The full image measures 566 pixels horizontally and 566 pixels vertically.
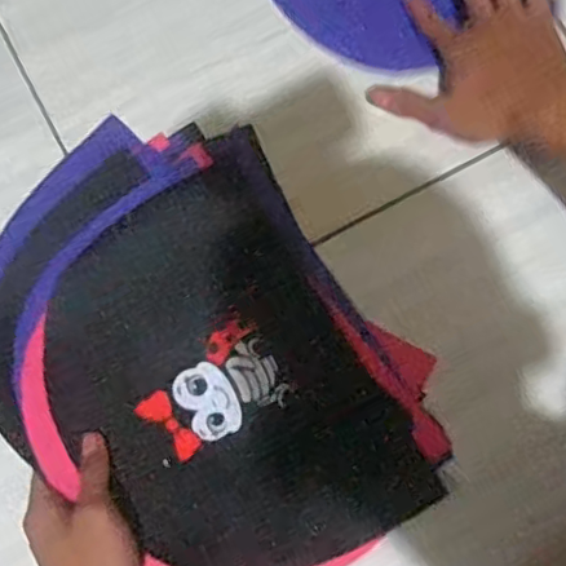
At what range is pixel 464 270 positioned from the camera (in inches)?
21.79

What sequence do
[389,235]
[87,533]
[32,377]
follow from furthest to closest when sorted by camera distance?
[389,235]
[32,377]
[87,533]

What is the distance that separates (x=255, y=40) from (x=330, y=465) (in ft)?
1.104

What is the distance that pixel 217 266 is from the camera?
54.2 cm

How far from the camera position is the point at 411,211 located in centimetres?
56.1

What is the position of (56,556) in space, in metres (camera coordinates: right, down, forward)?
(-0.137, 0.165, 0.435)

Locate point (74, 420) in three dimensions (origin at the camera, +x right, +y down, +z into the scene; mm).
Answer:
(-142, 94, 496)

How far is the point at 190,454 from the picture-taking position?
497mm

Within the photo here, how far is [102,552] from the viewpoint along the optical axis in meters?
0.431

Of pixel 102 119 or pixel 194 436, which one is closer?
pixel 194 436

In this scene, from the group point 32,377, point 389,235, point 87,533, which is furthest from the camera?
point 389,235

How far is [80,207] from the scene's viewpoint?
0.549 metres

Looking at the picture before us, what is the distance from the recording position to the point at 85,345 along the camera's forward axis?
515 mm

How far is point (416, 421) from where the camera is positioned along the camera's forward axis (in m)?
0.524

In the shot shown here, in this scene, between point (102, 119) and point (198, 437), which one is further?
point (102, 119)

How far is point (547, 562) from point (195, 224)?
13.66 inches

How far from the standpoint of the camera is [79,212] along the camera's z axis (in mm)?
547

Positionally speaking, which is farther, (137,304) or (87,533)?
(137,304)

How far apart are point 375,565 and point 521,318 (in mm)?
207

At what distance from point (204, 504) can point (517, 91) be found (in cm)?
35.2

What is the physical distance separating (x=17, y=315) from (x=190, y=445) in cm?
15.3

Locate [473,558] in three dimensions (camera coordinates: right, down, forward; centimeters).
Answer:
(13.2, 19.1, 50.1)
